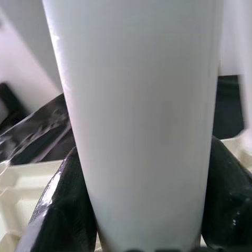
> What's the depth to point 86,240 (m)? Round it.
0.06 meters
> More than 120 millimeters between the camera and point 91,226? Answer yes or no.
no
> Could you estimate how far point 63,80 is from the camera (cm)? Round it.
6 centimeters
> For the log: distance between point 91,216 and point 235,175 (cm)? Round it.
4 centimeters
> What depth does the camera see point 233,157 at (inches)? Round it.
3 inches
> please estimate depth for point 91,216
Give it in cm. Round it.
6 centimeters
